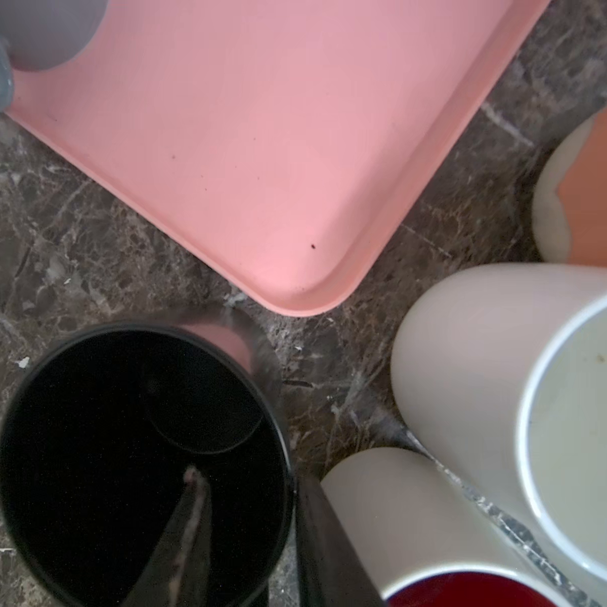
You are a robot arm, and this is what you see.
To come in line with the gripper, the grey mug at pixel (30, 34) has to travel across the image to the right.
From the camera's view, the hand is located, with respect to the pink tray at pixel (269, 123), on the left.
